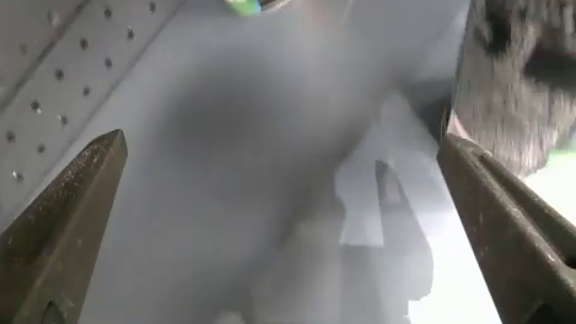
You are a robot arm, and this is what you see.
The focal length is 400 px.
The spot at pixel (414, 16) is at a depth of 231 mm.
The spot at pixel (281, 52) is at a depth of 245 mm.
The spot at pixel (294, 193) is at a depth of 213 mm.
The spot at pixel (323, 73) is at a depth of 233 mm.
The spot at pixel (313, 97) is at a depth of 229 mm.
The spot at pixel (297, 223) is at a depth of 206 mm.
